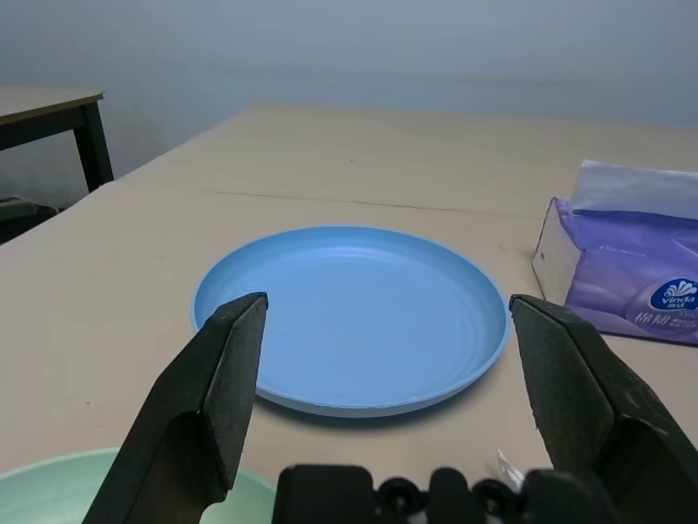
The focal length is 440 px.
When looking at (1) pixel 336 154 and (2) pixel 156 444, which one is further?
(1) pixel 336 154

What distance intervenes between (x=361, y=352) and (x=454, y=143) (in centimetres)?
56.3

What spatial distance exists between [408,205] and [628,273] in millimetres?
247

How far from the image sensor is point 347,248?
0.345m

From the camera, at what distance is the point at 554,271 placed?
300 millimetres

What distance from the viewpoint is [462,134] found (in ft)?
2.579

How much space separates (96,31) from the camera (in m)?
1.351

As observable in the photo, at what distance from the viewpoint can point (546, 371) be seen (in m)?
0.097

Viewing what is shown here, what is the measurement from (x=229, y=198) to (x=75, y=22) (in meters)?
1.328

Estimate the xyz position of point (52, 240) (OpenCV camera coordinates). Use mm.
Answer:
(-256, -19, 370)

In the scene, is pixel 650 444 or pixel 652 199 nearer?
pixel 650 444

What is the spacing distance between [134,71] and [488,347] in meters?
1.548

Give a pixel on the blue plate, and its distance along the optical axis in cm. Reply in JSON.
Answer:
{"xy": [355, 318], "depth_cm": 27.8}

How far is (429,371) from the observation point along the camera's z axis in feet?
0.774

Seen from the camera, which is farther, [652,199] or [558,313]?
[652,199]

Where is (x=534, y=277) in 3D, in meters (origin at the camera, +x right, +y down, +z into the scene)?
(0.146, 0.013, 0.340)

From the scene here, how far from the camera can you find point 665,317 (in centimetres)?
26.0

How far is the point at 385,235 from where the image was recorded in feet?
1.134
